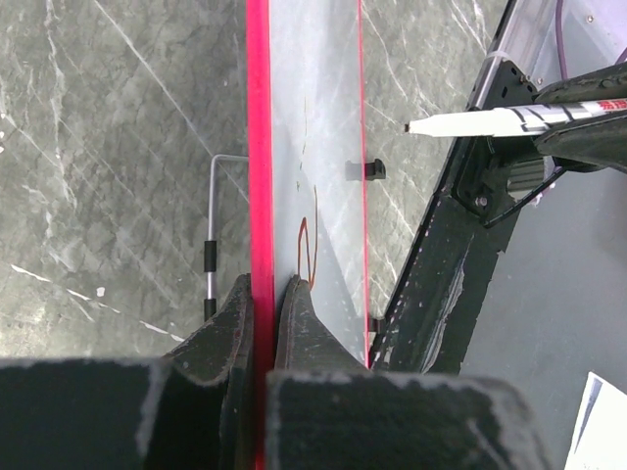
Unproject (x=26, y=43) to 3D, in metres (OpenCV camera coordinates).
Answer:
(-0.206, -0.138, 0.293)

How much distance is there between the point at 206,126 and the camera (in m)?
0.356

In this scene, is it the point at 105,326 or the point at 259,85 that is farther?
the point at 105,326

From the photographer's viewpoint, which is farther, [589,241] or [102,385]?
[589,241]

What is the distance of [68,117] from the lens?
0.305 meters

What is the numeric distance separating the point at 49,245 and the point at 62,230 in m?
0.014

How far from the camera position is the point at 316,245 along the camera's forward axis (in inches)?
7.11

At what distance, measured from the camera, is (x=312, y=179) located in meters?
0.174

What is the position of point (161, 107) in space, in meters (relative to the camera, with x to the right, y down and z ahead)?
(-0.124, -0.104, 0.338)

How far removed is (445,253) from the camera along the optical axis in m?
0.482

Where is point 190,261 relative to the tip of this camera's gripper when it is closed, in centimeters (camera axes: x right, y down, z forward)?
(-8.9, 0.4, 19.8)

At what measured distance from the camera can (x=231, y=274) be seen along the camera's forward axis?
364mm

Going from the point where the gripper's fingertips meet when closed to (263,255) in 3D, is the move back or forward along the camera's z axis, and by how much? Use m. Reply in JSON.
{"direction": "back", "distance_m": 0.031}

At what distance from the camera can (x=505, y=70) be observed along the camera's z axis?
20.88 inches

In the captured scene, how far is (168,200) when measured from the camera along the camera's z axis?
13.35 inches

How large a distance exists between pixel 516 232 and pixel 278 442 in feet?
1.885

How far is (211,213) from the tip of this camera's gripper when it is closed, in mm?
221

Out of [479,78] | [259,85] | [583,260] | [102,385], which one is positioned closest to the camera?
[102,385]

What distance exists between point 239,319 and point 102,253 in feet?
0.845

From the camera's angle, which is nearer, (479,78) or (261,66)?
(261,66)

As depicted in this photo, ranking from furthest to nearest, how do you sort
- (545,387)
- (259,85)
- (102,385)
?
(545,387), (259,85), (102,385)

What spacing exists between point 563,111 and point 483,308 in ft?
1.330

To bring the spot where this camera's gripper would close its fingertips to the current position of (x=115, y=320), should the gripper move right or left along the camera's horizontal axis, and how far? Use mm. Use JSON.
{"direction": "left", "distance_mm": 140}

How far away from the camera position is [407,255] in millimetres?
460

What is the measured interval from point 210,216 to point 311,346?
0.284m

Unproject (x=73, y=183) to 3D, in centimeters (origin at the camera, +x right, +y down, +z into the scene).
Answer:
(-17.8, -3.8, 30.5)

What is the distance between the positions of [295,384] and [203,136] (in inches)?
13.65
